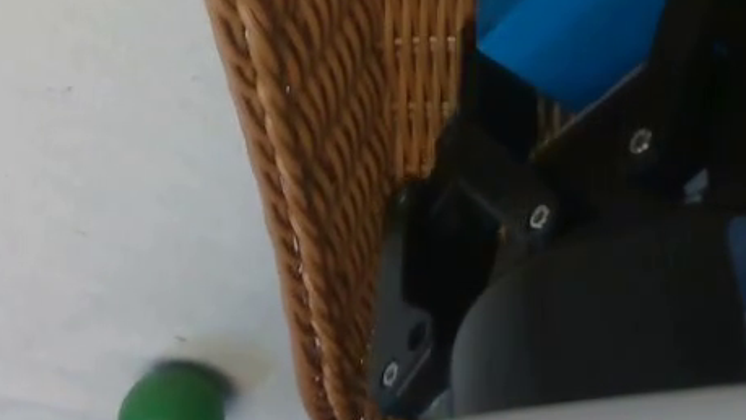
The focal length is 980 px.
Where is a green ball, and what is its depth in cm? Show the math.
Location: (174, 411)
Opposite edges: (121, 406), (225, 406)
Size in pixels = 225 - 121 = 104 px
Actual size ~ 4.2 cm
Depth = focal length * actual size / size in pixels = 980 * 4.2 / 104 = 39.6 cm
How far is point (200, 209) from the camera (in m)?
0.371
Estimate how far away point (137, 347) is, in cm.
42.7
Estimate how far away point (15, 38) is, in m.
0.322
